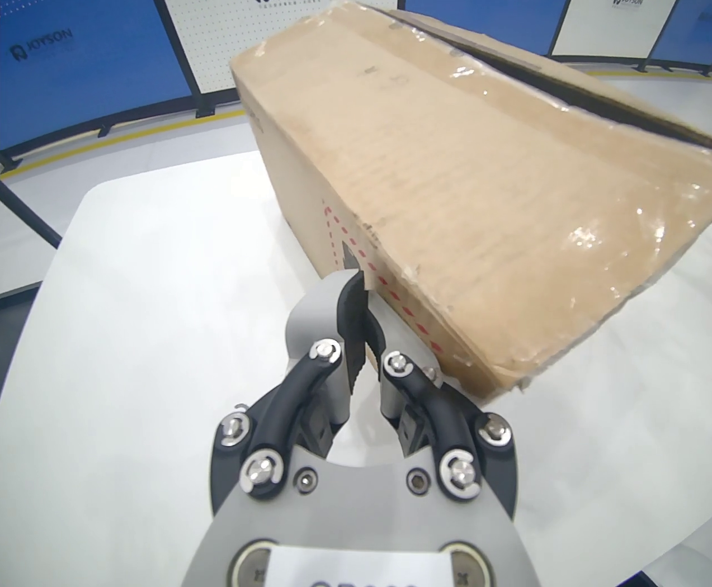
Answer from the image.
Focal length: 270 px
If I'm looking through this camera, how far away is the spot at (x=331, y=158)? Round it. approx. 5 in
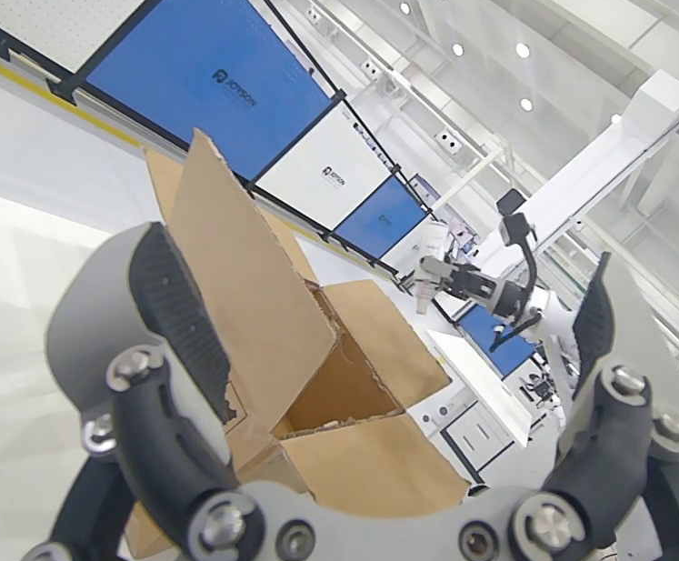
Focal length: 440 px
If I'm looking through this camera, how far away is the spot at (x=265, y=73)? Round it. approx. 114 in
